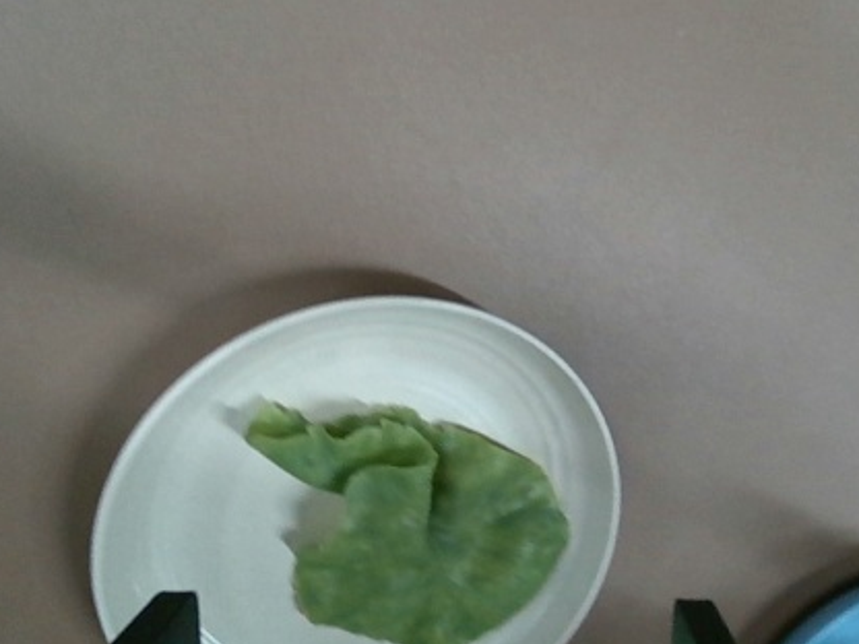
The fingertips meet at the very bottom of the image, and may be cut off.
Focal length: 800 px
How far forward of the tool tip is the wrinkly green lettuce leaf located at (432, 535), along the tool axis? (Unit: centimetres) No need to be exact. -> 15
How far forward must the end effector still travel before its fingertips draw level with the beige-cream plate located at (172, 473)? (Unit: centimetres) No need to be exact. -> 11
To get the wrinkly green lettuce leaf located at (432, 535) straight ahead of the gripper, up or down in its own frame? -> down
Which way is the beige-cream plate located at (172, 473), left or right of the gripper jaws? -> left
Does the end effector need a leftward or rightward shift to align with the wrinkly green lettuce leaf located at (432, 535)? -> left
